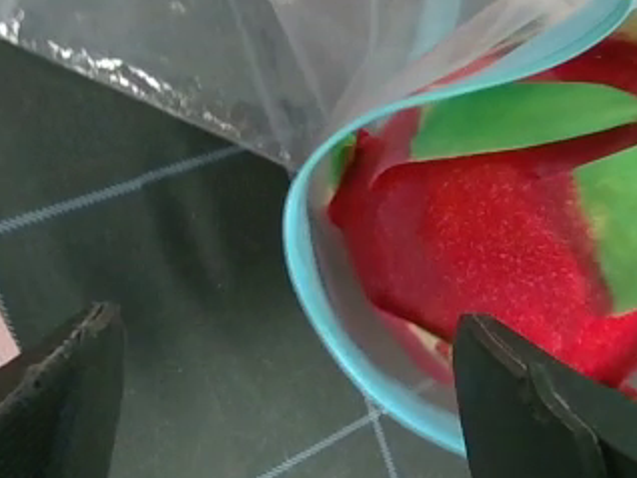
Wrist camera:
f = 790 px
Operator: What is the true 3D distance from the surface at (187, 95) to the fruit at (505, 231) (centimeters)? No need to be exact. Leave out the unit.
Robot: 13
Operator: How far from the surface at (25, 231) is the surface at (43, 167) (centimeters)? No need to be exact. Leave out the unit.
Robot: 2
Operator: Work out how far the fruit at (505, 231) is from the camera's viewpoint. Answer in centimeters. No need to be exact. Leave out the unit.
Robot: 17
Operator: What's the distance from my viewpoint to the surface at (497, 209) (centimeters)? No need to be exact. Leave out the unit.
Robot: 17
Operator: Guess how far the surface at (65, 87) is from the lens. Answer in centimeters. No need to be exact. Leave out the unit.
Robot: 24
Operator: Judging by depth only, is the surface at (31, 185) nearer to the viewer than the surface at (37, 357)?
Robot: no
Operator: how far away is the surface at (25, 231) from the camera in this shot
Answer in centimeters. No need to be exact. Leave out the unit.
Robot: 23
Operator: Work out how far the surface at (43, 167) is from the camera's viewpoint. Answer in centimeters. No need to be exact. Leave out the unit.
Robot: 24
